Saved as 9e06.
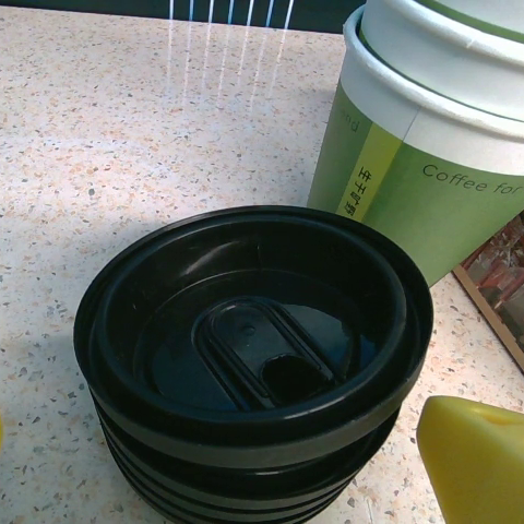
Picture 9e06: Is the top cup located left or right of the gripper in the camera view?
right
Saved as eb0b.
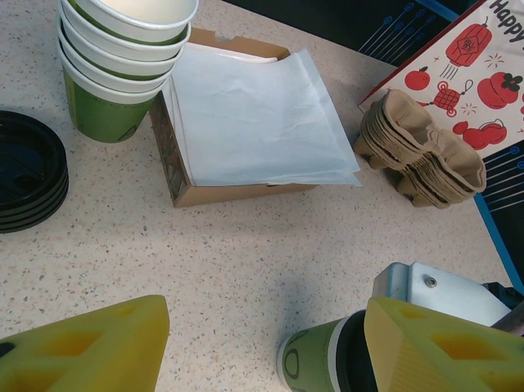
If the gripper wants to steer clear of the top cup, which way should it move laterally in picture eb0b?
right
